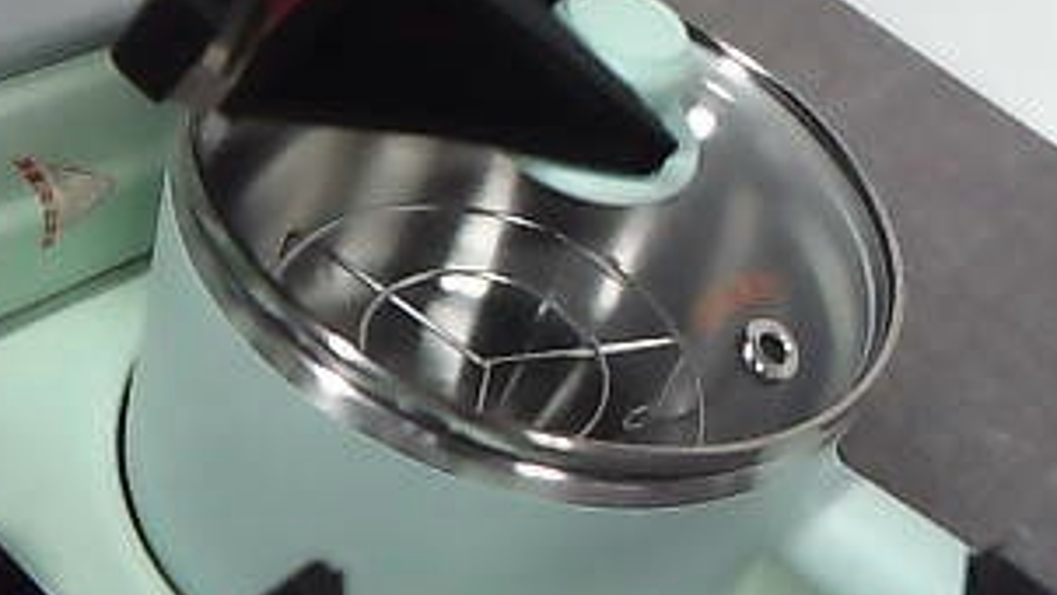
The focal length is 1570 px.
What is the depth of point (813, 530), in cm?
33.4
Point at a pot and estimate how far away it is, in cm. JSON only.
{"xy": [509, 516], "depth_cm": 28.8}
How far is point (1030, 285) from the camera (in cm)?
63.8
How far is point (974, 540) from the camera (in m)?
0.517
